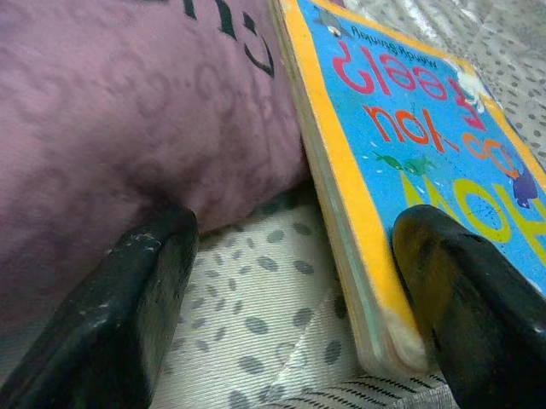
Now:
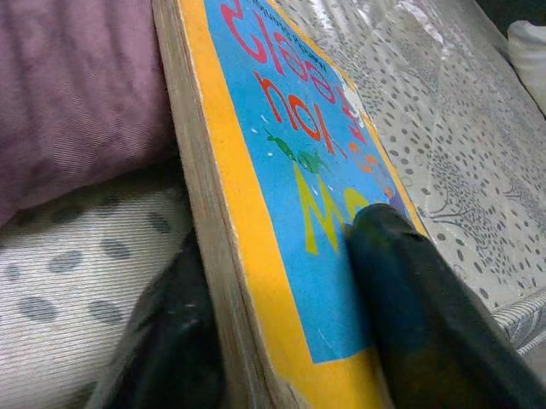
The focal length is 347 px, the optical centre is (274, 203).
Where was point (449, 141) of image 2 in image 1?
out of view
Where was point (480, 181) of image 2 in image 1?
out of view
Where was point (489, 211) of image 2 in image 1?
out of view
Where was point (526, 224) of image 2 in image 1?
out of view
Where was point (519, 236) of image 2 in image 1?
out of view
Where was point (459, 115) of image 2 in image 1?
out of view
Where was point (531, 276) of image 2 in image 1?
out of view
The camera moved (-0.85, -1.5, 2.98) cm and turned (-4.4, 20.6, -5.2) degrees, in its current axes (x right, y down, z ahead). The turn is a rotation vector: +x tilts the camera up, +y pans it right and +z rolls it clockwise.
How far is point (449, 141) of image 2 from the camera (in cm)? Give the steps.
In image 1: out of view, so can't triangulate
Estimated depth ≈ 25.4 cm
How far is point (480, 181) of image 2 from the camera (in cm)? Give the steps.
In image 1: out of view, so can't triangulate
Estimated depth ≈ 24.9 cm
